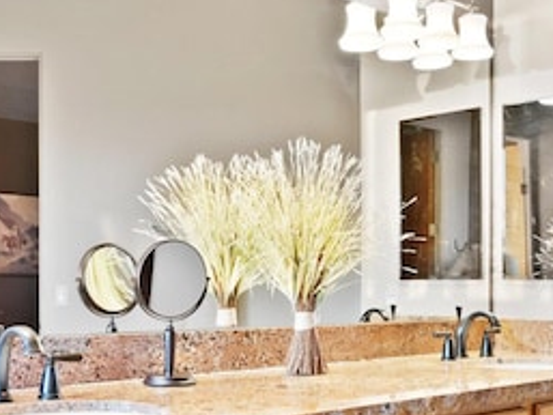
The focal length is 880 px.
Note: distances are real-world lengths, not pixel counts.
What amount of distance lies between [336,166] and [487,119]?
0.82m

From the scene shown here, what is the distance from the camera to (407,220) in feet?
9.75

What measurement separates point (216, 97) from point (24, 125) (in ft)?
1.83

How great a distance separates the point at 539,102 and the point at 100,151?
1.66m

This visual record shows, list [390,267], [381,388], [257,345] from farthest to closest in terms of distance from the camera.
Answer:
[390,267] → [257,345] → [381,388]

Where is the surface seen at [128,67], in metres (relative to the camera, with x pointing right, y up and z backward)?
(-0.37, 0.35, -2.31)

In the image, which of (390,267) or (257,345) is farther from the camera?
(390,267)

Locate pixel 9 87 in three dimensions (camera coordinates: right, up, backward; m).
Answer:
(-0.61, 0.27, -2.09)

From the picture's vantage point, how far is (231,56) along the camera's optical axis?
8.33 feet

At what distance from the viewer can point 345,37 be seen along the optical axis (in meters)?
2.90

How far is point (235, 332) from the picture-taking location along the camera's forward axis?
242 cm

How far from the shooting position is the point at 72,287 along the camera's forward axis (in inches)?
83.3

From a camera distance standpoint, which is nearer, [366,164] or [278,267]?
[278,267]

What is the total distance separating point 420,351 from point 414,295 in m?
0.20

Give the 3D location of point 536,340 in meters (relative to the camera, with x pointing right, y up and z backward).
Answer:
(0.93, -0.47, -3.07)

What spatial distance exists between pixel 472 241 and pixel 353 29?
88 centimetres

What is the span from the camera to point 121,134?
2253 millimetres

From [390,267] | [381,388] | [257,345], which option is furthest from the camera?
[390,267]

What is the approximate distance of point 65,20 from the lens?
2198 millimetres

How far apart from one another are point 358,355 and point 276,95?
33.8 inches

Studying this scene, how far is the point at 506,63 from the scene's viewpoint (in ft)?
10.6

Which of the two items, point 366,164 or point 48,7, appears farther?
point 366,164

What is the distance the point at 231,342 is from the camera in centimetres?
241
